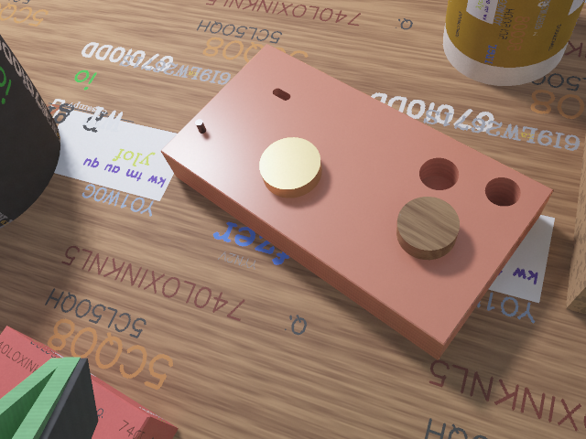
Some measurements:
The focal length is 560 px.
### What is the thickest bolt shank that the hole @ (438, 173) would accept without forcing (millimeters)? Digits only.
18

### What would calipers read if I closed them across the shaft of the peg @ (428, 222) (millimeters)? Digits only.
26

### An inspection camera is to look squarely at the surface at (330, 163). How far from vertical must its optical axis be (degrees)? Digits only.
0

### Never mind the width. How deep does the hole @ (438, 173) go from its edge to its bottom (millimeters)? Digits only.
16

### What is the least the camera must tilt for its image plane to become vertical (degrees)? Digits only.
62

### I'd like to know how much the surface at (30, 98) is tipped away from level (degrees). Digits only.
85

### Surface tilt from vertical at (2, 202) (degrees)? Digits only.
7

